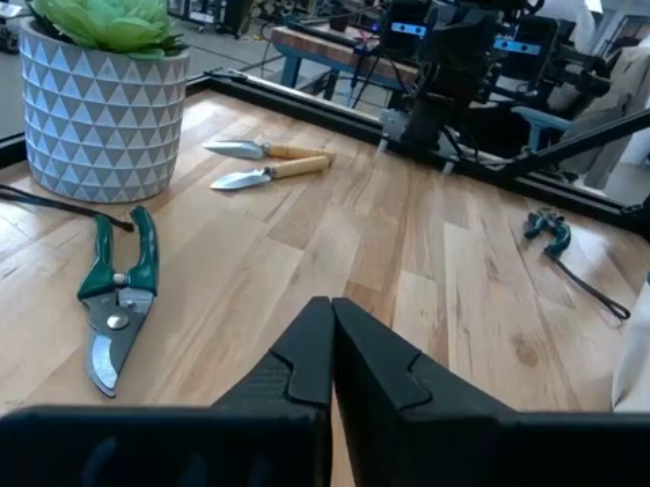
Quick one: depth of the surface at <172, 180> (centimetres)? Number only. 44.9
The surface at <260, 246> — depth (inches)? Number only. 15.3
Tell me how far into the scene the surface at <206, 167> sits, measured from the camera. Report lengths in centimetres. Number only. 49.9
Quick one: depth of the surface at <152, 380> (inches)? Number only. 9.4
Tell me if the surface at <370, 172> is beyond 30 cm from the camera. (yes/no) Yes
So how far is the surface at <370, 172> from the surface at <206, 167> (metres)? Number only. 0.235
